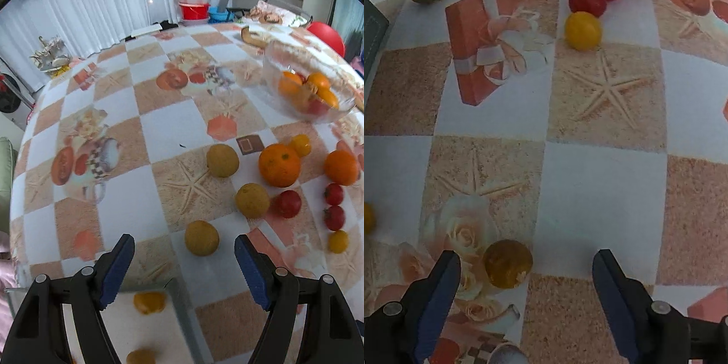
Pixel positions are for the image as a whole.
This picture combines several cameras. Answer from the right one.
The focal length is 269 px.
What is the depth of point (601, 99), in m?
0.133
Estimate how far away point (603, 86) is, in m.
0.133
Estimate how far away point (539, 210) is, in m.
0.132
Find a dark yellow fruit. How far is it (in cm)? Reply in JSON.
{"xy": [508, 263], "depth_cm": 11.3}
